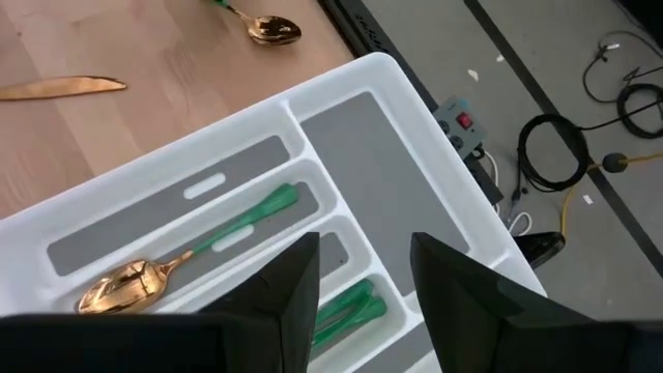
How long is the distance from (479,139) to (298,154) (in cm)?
48.3

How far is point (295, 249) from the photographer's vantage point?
90mm

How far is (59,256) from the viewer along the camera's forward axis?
291 millimetres

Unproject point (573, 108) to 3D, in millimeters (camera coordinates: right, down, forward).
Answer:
(1103, -366, 1520)

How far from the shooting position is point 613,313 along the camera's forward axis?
1313mm

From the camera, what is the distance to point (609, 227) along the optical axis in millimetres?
1403

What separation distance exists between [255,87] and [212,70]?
0.05 meters

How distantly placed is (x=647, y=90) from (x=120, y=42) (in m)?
2.20

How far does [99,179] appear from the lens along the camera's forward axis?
0.880 ft

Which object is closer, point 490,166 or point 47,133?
point 47,133

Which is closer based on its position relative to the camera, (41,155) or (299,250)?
(299,250)

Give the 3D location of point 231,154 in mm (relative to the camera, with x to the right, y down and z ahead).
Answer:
(-102, -34, 337)

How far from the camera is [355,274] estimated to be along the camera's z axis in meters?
0.30

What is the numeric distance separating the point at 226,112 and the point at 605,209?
1.68 metres

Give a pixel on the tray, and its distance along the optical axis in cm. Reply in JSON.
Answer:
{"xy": [414, 104], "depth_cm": 34.0}

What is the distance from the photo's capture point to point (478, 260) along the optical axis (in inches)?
13.56

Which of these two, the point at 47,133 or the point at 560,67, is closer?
the point at 47,133

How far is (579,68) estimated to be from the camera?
1.58 m
